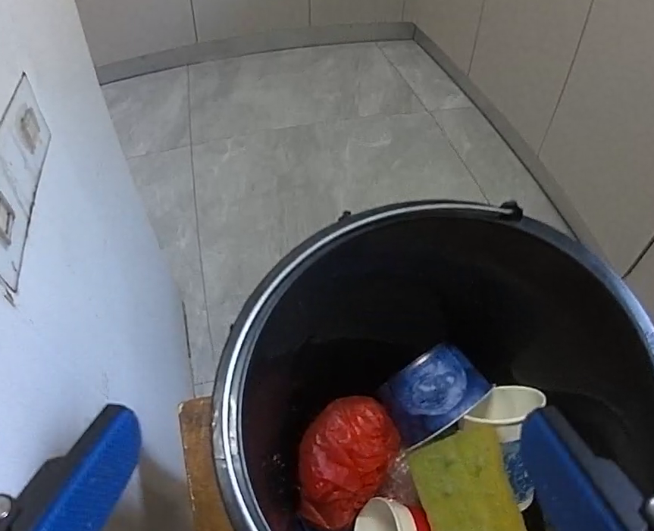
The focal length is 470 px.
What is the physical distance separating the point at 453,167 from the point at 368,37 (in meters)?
0.808

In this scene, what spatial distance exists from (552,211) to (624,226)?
11.75 inches

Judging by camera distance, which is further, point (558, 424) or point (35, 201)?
point (35, 201)

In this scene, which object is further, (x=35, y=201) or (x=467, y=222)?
(x=35, y=201)

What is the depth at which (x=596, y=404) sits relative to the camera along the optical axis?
9.47 inches

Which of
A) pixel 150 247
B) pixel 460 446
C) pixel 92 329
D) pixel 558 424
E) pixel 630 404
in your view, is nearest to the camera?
pixel 558 424

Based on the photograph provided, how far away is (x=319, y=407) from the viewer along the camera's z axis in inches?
13.67

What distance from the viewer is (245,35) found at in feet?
5.232

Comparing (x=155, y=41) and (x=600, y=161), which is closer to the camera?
(x=600, y=161)

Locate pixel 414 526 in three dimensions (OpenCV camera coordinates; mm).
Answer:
(58, 171, 266)

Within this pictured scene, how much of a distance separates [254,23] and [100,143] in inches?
50.30

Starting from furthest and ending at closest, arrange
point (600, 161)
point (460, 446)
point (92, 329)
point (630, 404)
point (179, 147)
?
point (179, 147) → point (600, 161) → point (92, 329) → point (460, 446) → point (630, 404)

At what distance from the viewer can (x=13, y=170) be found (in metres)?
0.284

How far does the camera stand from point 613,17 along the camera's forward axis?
0.744 m

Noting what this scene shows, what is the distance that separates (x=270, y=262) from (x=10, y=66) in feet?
2.693

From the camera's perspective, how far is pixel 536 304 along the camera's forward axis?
0.276 metres

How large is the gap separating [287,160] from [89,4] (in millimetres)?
962

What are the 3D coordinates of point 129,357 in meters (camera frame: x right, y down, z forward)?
(-0.237, 0.110, 0.511)

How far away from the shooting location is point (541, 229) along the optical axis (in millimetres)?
251

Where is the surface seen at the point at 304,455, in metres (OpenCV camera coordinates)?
(-0.016, 0.130, 0.298)

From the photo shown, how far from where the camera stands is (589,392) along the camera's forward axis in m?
0.247

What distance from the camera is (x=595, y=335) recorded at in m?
0.243

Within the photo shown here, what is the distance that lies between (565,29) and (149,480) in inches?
47.91
